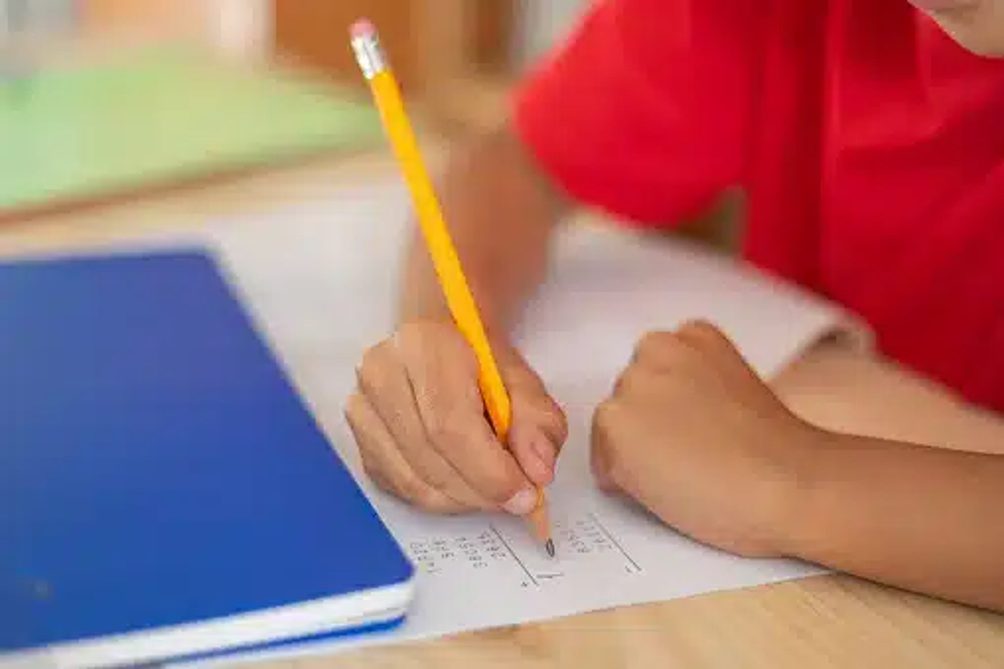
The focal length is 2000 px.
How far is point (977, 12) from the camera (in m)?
0.637
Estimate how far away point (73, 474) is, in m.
0.595
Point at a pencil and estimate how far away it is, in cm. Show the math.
Location: (438, 245)
Edges: (359, 20), (553, 553)
Size in the image = sqrt((553 - 359)**2 + (553 - 20)**2) = 567 px
Actual size ~ 17.3 cm
Depth = focal length * actual size / size in the image = 2000 * 17.3 / 567 = 61.0 cm
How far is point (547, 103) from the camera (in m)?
0.849
